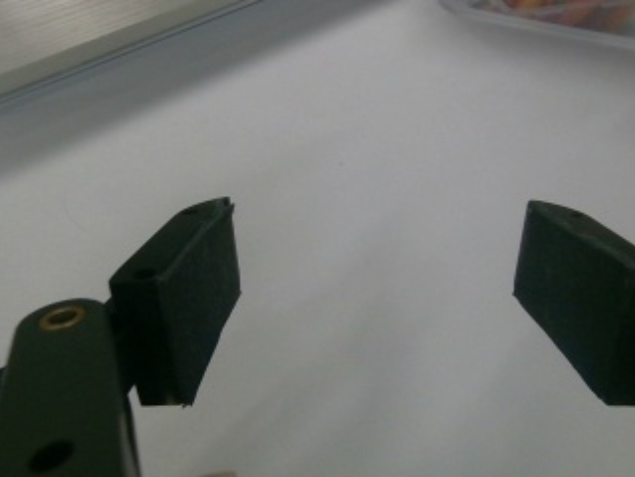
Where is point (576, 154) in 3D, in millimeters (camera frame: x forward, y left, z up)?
(225, -142, 46)

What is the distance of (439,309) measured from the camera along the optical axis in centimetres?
17.5

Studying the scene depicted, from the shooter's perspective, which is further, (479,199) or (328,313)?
(479,199)

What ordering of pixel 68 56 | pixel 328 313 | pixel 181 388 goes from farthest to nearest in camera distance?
pixel 68 56, pixel 328 313, pixel 181 388

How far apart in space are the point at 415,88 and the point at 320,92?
5.6 cm

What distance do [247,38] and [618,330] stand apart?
247mm

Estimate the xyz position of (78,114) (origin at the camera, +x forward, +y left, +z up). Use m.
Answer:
(0.220, 0.117, 0.061)

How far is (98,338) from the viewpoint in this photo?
0.070 meters

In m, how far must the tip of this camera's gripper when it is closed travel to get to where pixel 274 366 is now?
0.080

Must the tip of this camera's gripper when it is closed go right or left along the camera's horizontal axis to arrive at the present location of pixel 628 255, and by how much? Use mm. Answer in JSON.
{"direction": "right", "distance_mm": 45}

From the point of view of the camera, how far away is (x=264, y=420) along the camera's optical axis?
15.1 cm

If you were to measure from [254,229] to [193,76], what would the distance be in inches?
4.10

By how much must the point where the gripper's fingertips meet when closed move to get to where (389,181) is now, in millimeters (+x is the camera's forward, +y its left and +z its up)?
(101, -23, 23)

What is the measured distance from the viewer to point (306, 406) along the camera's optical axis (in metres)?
0.154

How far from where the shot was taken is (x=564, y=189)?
21.1 cm

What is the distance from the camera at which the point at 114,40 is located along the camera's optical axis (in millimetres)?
234

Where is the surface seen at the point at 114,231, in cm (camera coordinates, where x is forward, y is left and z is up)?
(18.7, 8.5, 0.3)

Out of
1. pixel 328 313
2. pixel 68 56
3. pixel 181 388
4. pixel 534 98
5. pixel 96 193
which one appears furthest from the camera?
pixel 534 98

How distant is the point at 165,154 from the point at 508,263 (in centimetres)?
16.7

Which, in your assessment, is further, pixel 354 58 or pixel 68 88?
pixel 354 58

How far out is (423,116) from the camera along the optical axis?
23.3 cm

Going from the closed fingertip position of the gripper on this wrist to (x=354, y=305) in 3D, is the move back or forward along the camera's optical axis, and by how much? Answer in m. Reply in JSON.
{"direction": "forward", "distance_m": 0.068}

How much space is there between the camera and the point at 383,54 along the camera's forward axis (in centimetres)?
25.9

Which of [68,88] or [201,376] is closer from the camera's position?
[201,376]

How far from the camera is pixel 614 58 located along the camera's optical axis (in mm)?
273

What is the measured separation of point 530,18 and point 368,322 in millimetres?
254

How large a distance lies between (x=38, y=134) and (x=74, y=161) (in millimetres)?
26
